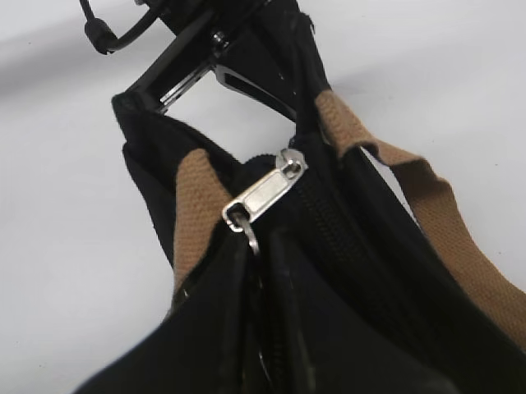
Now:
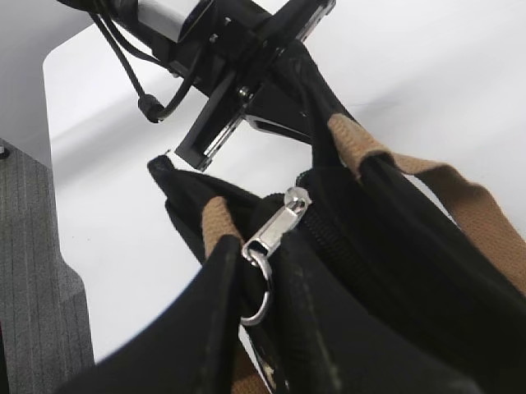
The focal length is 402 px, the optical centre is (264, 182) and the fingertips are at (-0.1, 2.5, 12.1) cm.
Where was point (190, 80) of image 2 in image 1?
[158, 10]
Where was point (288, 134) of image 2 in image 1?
[258, 96]
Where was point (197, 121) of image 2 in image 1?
[158, 60]
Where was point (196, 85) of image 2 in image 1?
[163, 18]
